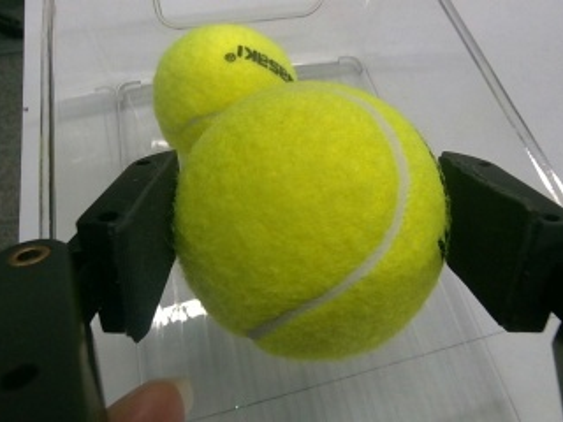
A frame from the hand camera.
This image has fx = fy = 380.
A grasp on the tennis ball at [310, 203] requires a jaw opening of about 64 millimeters.
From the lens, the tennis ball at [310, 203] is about 78 millimeters away.
